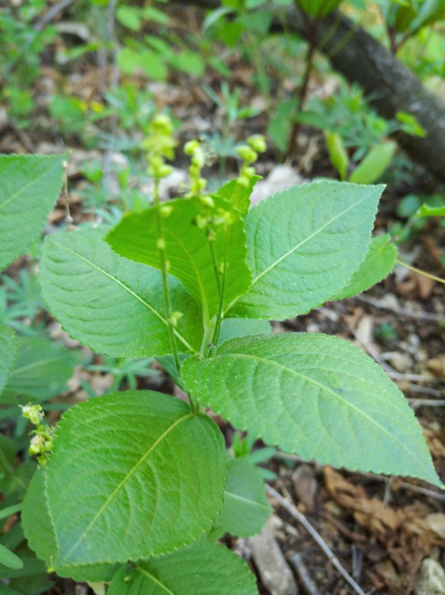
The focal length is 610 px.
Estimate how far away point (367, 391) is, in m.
0.175
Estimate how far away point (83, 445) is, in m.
0.190
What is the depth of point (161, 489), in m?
0.190
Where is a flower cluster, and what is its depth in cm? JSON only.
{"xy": [39, 433], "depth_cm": 21.1}
